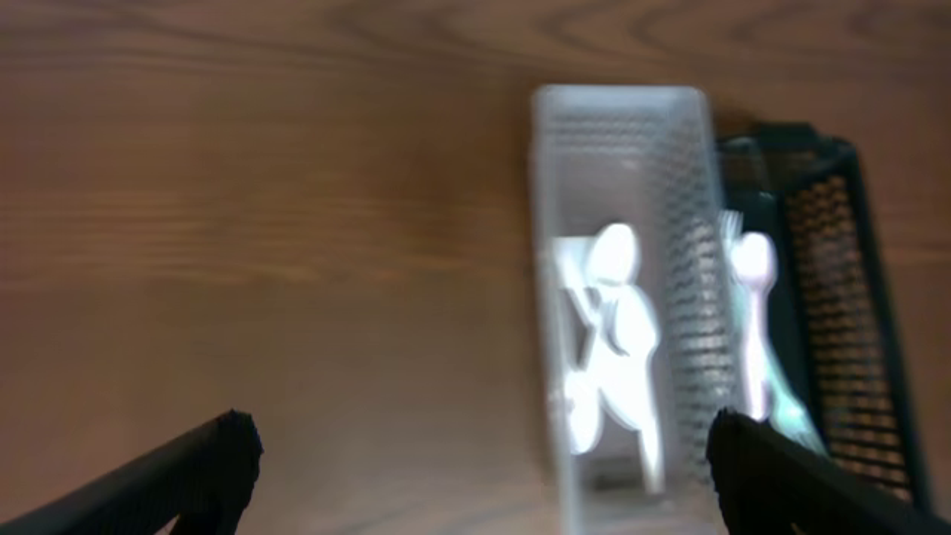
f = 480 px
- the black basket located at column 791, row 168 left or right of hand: right
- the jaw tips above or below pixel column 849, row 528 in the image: above
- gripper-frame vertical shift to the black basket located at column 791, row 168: 1.1 in down
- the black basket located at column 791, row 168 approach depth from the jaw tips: 12.8 in
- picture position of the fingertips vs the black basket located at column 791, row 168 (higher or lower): lower
